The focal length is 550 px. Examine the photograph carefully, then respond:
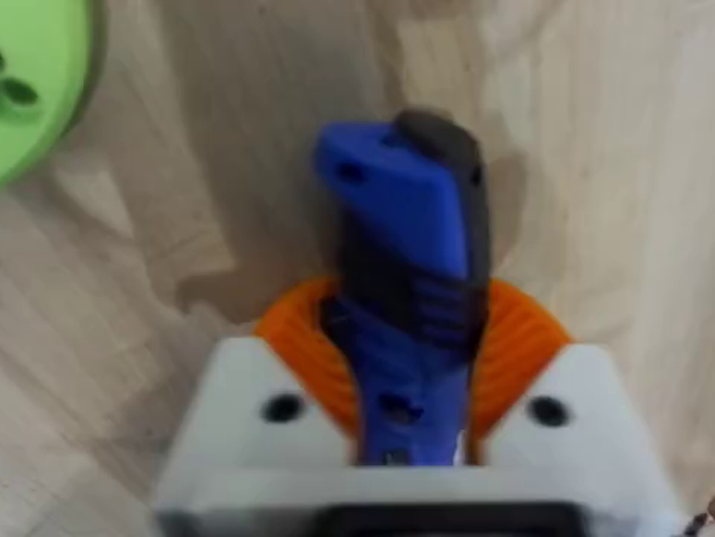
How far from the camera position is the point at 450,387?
16.4 cm

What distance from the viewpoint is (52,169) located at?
14.4 cm

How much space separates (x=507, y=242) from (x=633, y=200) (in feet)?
0.174

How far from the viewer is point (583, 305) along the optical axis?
0.229 metres

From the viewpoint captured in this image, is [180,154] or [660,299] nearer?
[180,154]

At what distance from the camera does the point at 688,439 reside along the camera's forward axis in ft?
1.095

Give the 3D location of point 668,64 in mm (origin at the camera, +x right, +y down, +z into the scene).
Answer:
(100, -66, 168)

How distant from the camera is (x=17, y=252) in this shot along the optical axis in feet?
0.510

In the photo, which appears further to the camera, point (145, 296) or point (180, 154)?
point (145, 296)

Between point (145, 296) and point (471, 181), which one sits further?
point (145, 296)

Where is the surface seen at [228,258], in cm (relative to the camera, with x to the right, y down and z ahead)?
(-4.0, -0.3, 17.2)

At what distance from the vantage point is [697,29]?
0.534 ft

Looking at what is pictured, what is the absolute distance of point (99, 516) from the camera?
0.750 ft

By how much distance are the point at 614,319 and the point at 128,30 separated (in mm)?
218

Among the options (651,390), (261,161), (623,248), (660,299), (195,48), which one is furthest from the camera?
(651,390)

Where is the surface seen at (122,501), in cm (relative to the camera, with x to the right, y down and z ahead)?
(-9.4, 9.4, 22.8)

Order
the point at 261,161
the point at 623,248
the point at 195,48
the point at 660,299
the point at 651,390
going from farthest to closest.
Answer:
the point at 651,390 → the point at 660,299 → the point at 623,248 → the point at 261,161 → the point at 195,48

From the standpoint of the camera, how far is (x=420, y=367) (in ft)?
0.533

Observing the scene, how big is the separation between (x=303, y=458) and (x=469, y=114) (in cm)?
10.9

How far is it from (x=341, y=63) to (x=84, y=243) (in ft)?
0.287

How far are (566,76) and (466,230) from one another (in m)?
0.065

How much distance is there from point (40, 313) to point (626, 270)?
0.702 ft

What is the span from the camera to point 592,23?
0.505 ft
